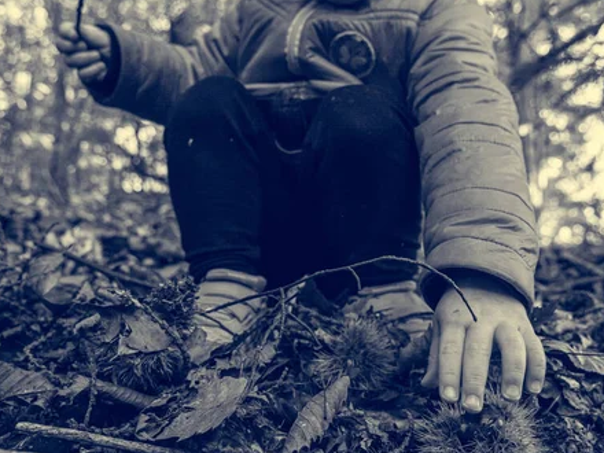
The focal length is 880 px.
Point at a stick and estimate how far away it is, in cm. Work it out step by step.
Position in the image: (353, 272)
Edges: (199, 313), (449, 277)
Size in pixels = √((449 − 199)² + (313 − 277)²) = 253 px
Actual size ≈ 18.8 cm
Depth = focal length × actual size / size in pixels = 880 × 18.8 / 253 = 65.4 cm
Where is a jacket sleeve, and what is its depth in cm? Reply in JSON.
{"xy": [468, 153], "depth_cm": 70.5}
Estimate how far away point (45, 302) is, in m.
0.748
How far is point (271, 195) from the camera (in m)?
0.857
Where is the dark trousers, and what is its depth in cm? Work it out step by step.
Position in the image: (294, 184)
Edges: (168, 162), (417, 203)
Size in pixels = √((417 − 168)² + (203 − 162)²) = 252 px
Actual size ≈ 22.8 cm
Depth = focal length × actual size / size in pixels = 880 × 22.8 / 252 = 79.6 cm
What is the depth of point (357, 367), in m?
0.666
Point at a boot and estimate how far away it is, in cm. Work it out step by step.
Position in the image: (223, 295)
Edges: (194, 361), (245, 273)
Size in pixels = √((245 − 194)² + (361 − 273)²) = 102 px
Actual size ≈ 8.7 cm
Depth = focal length × actual size / size in pixels = 880 × 8.7 / 102 = 75.1 cm
